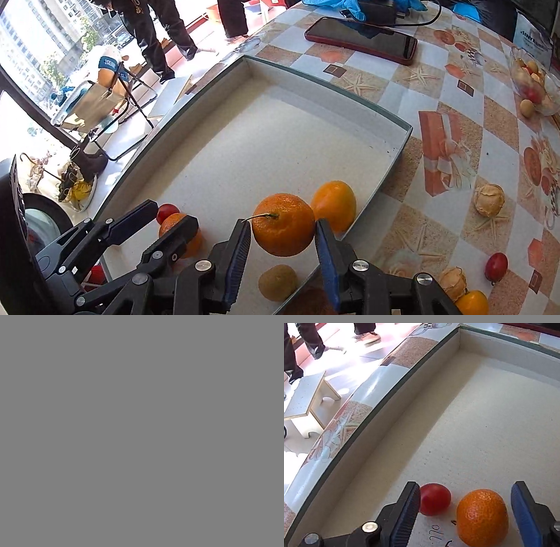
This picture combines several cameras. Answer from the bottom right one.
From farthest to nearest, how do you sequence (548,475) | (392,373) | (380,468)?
(392,373), (380,468), (548,475)

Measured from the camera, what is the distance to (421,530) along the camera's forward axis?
5.52 inches

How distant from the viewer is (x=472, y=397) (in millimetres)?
201

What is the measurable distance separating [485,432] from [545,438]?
2.21 inches

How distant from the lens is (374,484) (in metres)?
0.167

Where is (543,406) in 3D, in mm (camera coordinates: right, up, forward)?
(119, 28, 181)

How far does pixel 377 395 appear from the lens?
0.724 ft

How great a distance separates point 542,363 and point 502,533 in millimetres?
188

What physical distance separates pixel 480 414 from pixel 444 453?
0.053 m

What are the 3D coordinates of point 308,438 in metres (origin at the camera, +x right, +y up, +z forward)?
(-0.591, -0.020, 0.968)

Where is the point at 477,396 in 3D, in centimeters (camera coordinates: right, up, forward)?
(5.4, 3.8, 20.0)

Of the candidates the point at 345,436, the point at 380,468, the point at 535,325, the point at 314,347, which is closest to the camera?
the point at 380,468

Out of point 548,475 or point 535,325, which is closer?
point 548,475

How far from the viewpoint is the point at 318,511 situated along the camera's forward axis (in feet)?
0.474

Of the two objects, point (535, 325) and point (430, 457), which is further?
point (535, 325)

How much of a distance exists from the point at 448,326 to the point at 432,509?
0.261 metres

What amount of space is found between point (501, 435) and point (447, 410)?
5.6 centimetres

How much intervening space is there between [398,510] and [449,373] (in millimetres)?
178

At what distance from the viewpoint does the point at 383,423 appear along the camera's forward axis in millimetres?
184

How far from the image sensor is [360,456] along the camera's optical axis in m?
0.172

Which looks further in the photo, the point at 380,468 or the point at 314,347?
the point at 314,347

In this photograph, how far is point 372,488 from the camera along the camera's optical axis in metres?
0.165

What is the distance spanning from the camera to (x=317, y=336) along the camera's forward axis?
4.041ft
